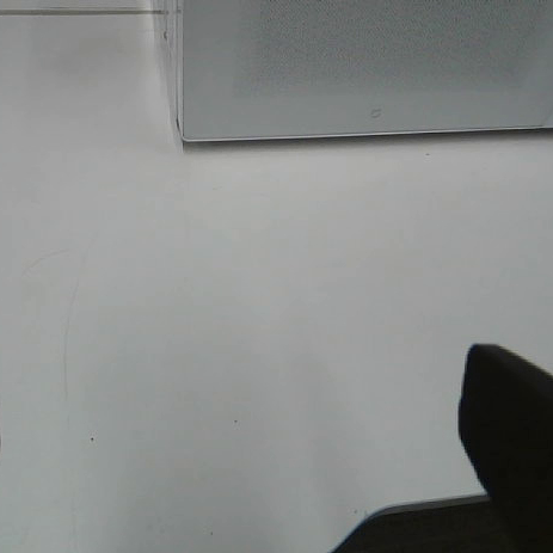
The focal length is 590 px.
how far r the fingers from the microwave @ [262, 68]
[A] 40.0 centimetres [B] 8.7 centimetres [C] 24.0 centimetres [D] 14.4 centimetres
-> [A]
